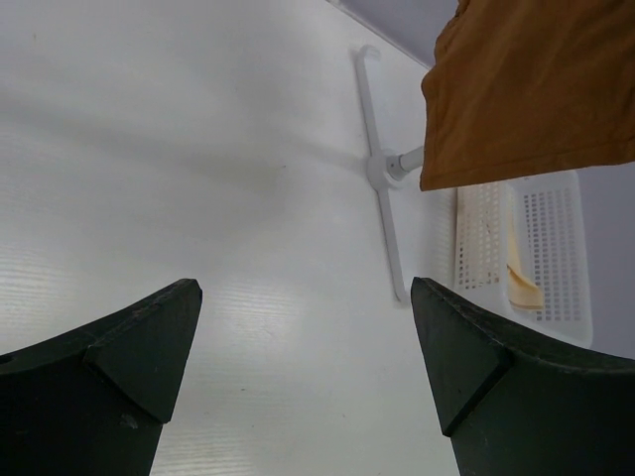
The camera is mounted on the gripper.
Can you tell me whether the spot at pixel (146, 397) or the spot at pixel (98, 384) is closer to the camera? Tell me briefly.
The spot at pixel (98, 384), I think.

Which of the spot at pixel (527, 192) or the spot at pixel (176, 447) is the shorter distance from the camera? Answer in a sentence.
The spot at pixel (176, 447) is nearer.

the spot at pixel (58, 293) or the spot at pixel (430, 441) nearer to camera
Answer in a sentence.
That's the spot at pixel (58, 293).

